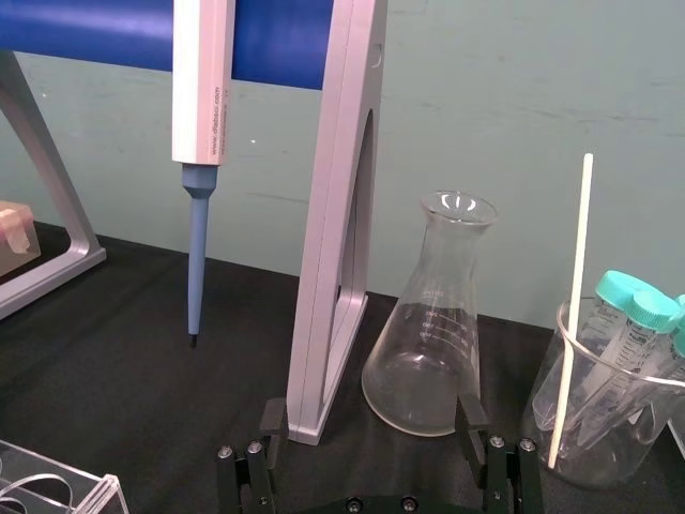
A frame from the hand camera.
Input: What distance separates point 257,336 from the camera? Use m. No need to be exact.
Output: 0.36 m
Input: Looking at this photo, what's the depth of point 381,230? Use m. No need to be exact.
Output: 0.67 m
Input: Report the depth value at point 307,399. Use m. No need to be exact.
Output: 0.26 m
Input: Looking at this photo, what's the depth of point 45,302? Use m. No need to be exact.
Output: 0.37 m
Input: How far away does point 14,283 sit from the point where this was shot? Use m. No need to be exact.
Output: 0.36 m
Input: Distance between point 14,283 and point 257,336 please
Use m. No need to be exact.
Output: 0.22 m
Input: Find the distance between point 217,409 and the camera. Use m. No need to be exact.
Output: 0.29 m
